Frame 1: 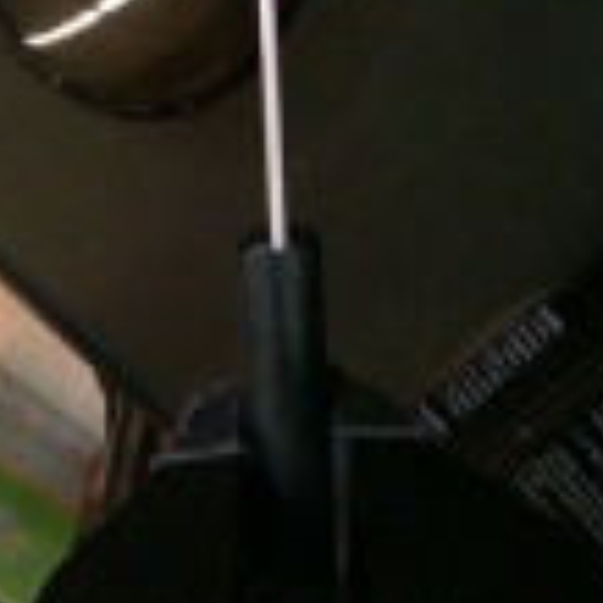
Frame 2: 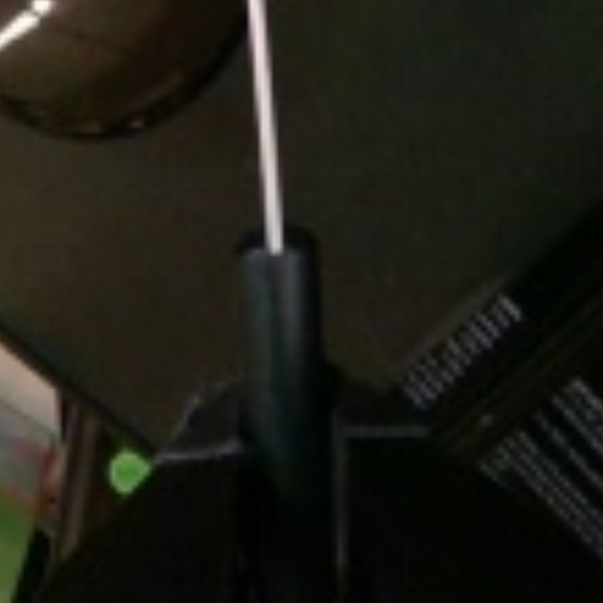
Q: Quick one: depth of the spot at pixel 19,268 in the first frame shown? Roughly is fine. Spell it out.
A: Thirty-nine centimetres
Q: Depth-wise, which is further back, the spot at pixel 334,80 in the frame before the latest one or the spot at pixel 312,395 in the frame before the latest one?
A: The spot at pixel 334,80 in the frame before the latest one
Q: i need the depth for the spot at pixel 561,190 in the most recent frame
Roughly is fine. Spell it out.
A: Thirty-three centimetres
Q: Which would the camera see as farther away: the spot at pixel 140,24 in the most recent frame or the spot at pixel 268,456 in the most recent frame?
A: The spot at pixel 140,24 in the most recent frame
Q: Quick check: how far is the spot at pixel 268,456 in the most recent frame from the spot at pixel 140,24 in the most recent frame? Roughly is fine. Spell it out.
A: Fifteen centimetres
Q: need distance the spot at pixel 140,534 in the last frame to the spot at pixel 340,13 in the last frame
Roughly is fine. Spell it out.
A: Twenty-three centimetres
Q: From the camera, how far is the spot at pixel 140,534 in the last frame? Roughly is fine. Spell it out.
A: Nine centimetres
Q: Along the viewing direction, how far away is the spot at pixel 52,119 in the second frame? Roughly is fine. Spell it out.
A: Twenty-six centimetres
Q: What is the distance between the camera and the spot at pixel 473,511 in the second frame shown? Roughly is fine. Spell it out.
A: Ten centimetres
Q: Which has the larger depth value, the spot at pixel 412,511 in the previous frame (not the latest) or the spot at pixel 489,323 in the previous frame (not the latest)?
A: The spot at pixel 489,323 in the previous frame (not the latest)
